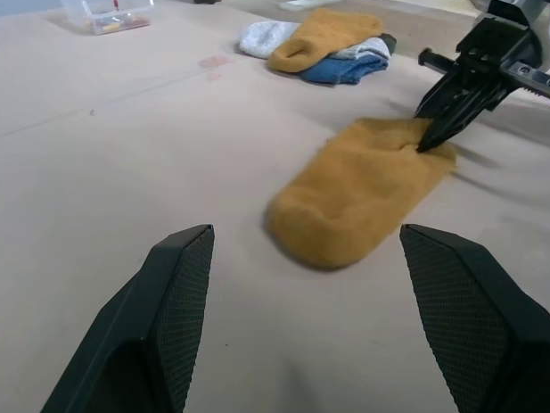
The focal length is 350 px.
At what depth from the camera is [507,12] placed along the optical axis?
0.789 feet

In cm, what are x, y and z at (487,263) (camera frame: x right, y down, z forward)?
(4.4, 1.2, 7.2)

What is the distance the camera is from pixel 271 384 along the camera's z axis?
0.433ft

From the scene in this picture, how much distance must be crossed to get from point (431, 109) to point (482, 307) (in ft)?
0.80

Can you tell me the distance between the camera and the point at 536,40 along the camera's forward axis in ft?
0.80

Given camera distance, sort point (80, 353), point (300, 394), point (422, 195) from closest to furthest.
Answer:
point (80, 353), point (300, 394), point (422, 195)

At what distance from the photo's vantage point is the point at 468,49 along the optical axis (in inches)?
10.17

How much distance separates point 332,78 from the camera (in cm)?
36.1

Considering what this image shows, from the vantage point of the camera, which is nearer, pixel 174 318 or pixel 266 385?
pixel 174 318

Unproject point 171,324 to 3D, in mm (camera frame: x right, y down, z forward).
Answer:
(-20, 22, 66)

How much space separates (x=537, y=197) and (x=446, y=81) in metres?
0.11

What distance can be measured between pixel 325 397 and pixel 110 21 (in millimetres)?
562

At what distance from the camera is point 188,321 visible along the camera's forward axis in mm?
76

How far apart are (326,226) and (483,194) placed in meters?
0.12

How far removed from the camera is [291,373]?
0.443 feet

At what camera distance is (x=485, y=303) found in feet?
0.21

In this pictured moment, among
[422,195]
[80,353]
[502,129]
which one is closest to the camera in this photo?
[80,353]

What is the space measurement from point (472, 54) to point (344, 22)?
21.2 centimetres

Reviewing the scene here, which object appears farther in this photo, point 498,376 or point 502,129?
point 502,129

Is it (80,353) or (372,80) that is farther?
(372,80)

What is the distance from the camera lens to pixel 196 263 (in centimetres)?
8.6

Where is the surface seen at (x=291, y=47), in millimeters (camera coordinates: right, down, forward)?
(19, -172, 379)

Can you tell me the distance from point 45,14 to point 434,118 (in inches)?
25.12
